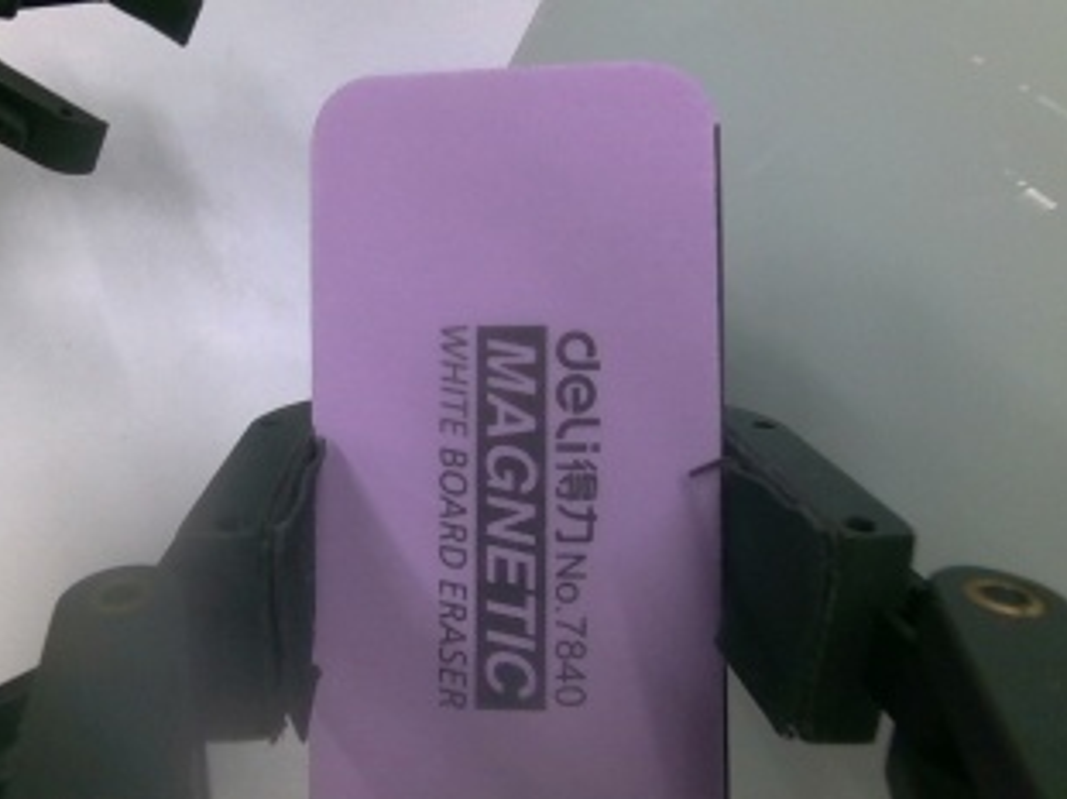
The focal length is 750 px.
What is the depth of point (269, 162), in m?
0.338
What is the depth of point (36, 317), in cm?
27.3
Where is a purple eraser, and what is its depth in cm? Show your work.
Location: (519, 694)
Opposite edges: (327, 444), (718, 444)
Apparent size = 718 - 327 = 391 px
True size ≈ 4.7 cm
Distance = focal length * true size / apparent size = 750 * 4.7 / 391 = 9.0 cm
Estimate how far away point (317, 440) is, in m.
0.092
